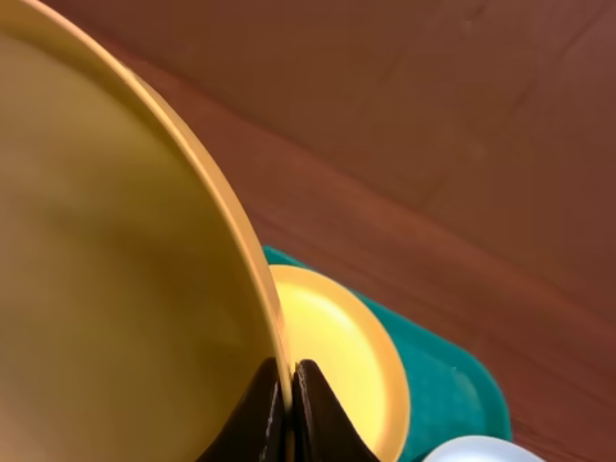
Does pixel <469, 171> sit beyond the 28 cm mark from the camera?
Yes.

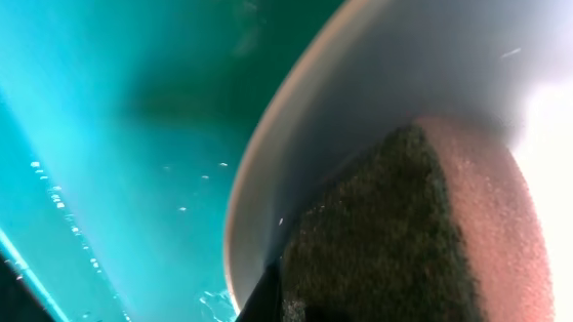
Does pixel <441, 312> sit beyond the 3.6 cm mark from the camera?
Yes.

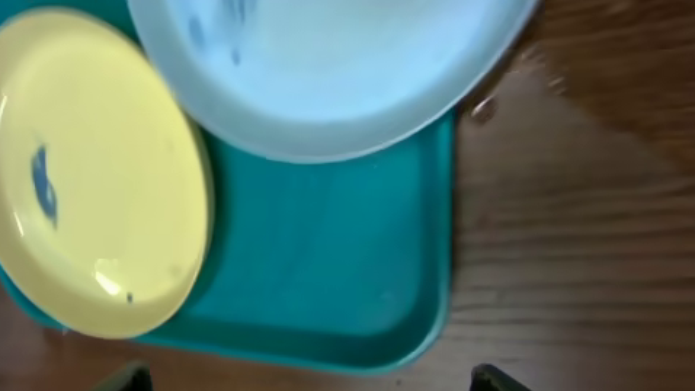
Does pixel <322, 151> sit beyond the 8.5 cm mark from the camera?
Yes.

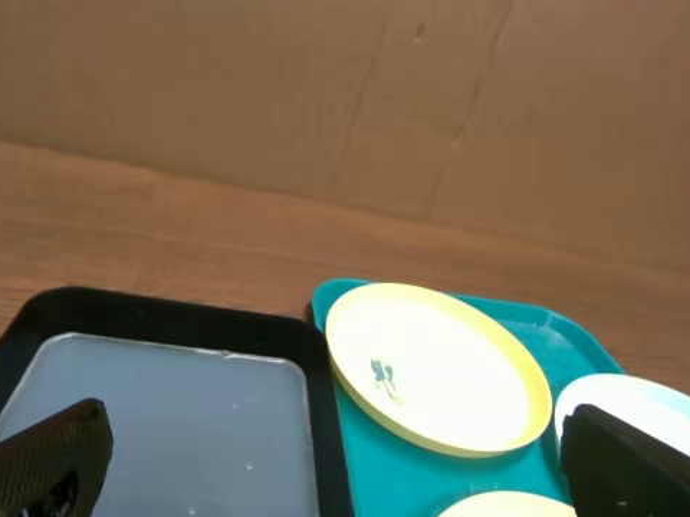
Does pixel <408, 125> sit beyond the 33 cm mark from the camera?
Yes.

